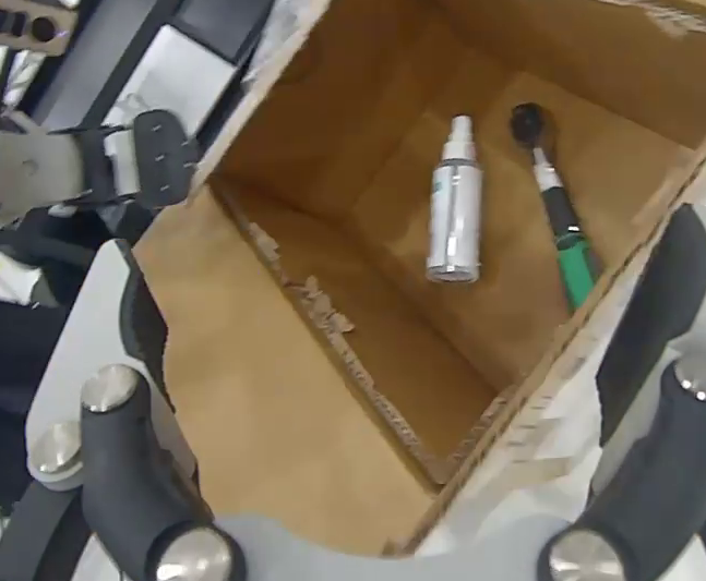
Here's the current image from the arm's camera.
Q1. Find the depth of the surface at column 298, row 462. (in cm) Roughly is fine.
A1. 27

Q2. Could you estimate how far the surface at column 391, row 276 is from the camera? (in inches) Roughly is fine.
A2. 18

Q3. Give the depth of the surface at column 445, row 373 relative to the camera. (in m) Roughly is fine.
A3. 0.35

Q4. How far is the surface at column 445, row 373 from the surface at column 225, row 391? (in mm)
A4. 133

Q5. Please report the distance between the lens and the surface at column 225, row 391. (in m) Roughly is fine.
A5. 0.32

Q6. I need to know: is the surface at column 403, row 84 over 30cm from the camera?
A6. yes

